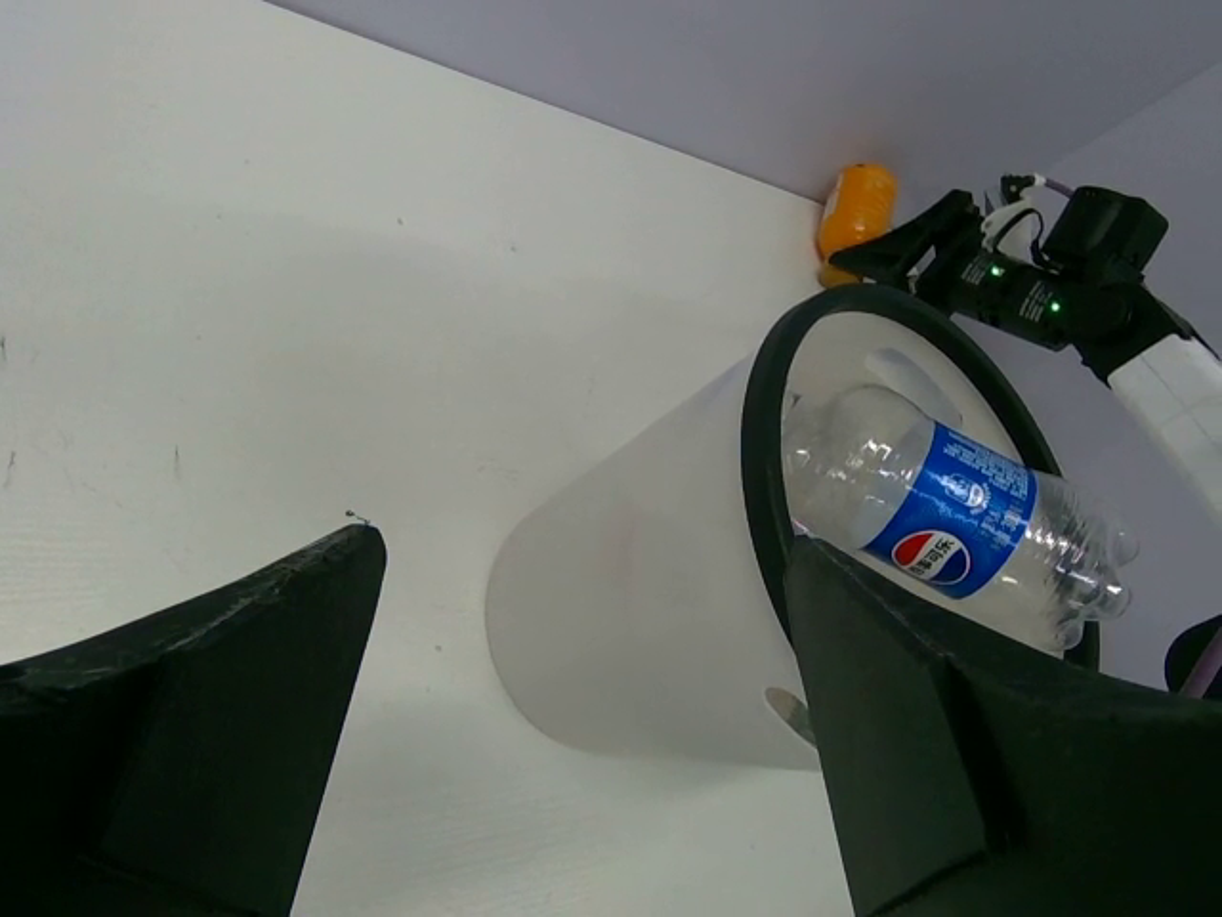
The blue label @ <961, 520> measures 4 cm across.
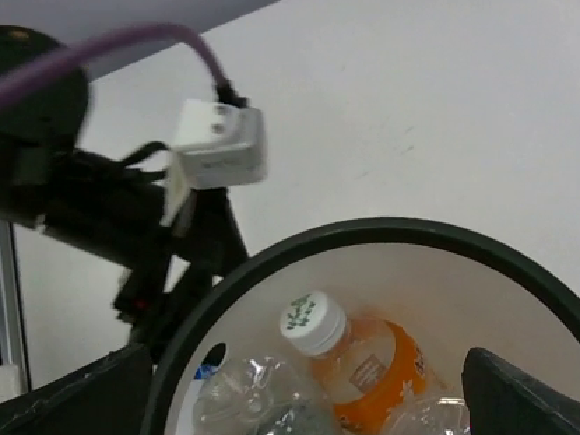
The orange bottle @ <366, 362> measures 5 cm across.
